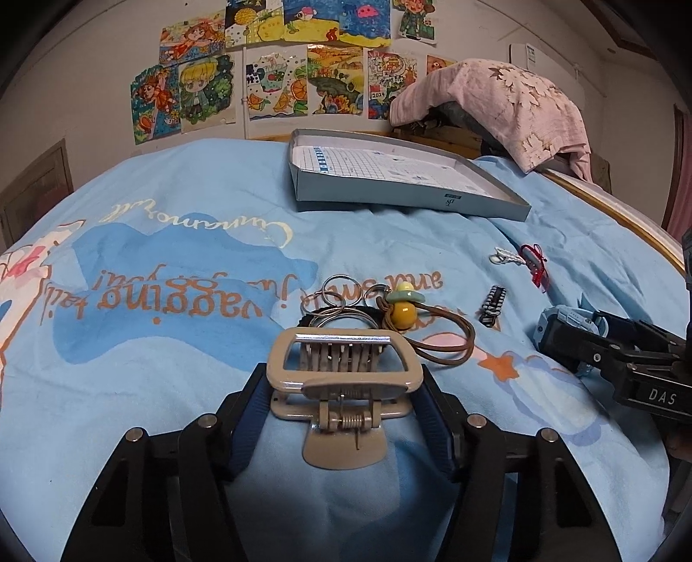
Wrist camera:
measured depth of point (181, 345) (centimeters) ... 10.5
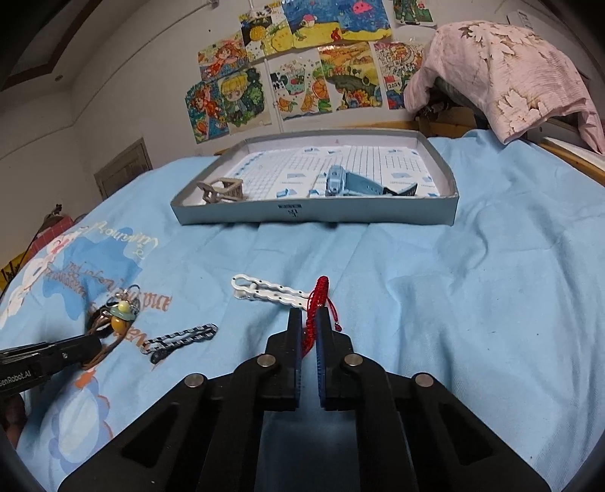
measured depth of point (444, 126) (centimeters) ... 67.4
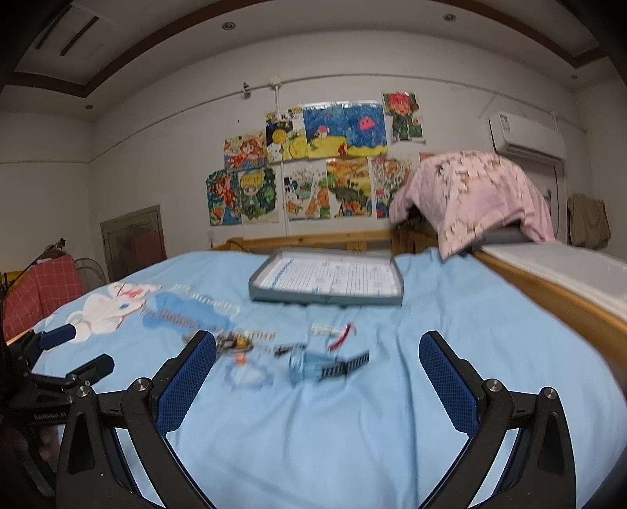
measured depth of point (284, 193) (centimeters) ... 145.3
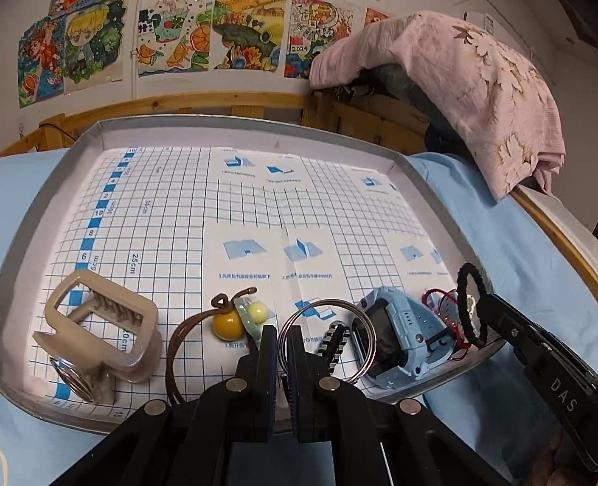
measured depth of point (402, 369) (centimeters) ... 11.1
